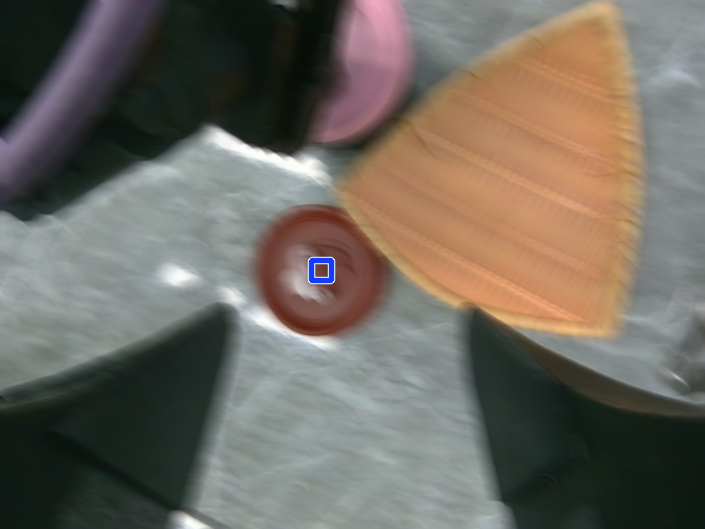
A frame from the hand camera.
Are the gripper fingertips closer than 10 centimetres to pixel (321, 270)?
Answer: No
